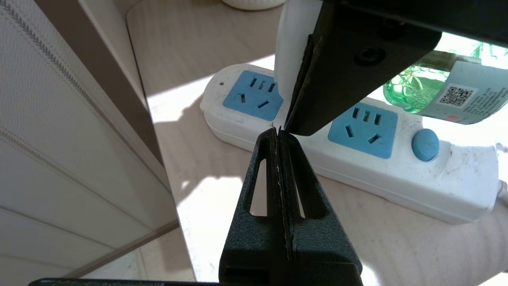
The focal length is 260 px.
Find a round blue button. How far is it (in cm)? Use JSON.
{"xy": [426, 141], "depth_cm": 13.6}
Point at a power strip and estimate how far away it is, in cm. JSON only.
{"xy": [362, 155], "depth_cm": 14.4}
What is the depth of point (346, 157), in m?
0.14
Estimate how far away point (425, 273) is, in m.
0.14
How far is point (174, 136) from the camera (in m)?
0.20
